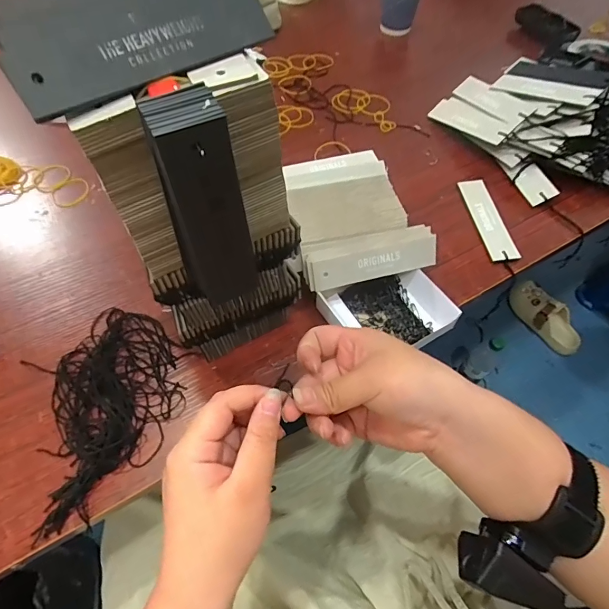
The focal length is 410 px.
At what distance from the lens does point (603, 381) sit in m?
1.19

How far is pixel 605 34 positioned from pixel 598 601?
94.8 cm

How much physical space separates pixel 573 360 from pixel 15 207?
1.37m

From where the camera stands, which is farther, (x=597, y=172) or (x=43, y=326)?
(x=597, y=172)

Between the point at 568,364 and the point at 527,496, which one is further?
the point at 568,364

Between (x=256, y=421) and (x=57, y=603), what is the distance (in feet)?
2.53

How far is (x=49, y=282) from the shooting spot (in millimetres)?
444

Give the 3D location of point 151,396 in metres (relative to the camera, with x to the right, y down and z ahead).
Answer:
(-0.139, 0.083, 0.374)

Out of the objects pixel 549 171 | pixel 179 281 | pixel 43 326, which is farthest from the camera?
pixel 549 171

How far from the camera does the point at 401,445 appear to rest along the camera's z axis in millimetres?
280

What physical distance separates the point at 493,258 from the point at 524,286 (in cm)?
92.5

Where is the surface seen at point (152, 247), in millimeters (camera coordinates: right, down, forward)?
(-94, -35, 255)

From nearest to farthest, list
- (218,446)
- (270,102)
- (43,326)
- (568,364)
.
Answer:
(270,102) < (218,446) < (43,326) < (568,364)

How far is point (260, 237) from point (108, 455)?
0.22 m

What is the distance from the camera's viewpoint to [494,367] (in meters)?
1.19

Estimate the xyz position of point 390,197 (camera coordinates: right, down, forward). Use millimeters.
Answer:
(88, -110, 426)

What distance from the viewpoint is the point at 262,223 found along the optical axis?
27.8 centimetres

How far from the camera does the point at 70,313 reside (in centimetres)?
42.2

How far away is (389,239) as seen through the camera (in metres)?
0.40

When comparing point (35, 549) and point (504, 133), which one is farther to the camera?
point (504, 133)

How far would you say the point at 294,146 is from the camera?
57.4 cm

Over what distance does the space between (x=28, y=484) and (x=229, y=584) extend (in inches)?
8.72

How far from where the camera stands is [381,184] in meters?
0.44
